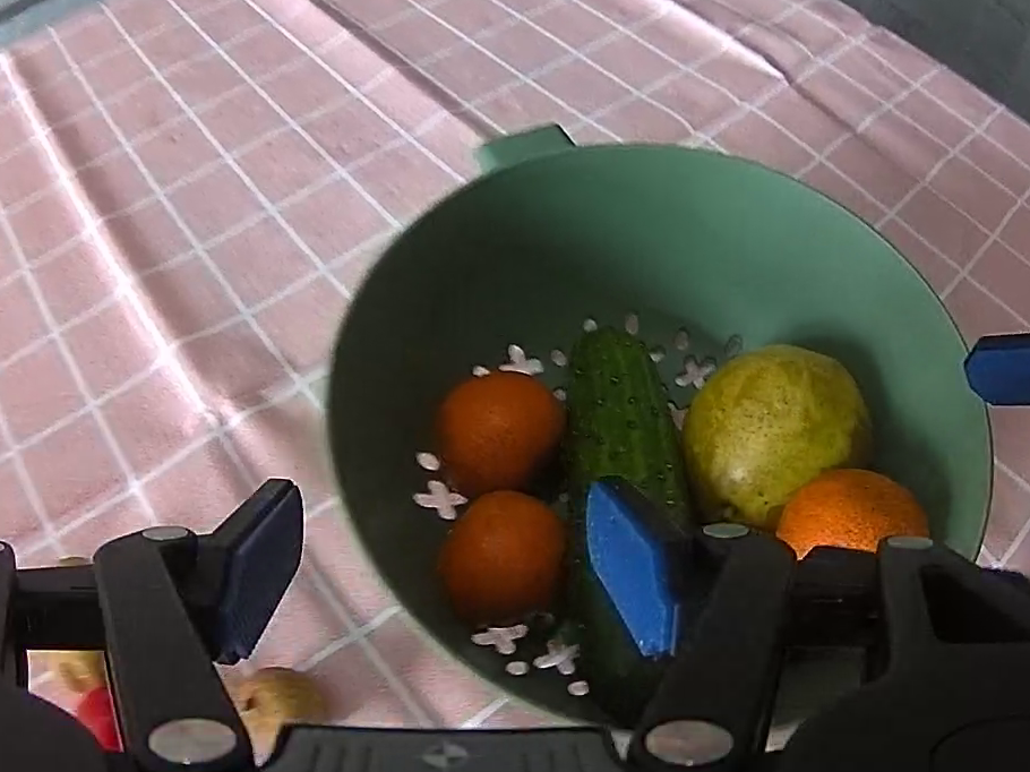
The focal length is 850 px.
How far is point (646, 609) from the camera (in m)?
0.106
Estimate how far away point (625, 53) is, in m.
0.455
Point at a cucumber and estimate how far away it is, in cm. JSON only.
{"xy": [621, 412], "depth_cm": 26.6}
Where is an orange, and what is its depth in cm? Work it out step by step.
Position in the image: (503, 554)
Endpoints: (479, 498), (529, 616)
Size in pixels = sqrt((529 - 479)^2 + (616 - 498)^2) = 128 px
True size: about 3.9 cm
Depth = focal length * true size / size in pixels = 850 * 3.9 / 128 = 25.9 cm
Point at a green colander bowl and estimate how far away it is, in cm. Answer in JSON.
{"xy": [667, 208], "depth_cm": 29.8}
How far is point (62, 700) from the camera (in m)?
0.246
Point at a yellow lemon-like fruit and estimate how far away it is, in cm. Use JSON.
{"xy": [774, 429], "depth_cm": 24.0}
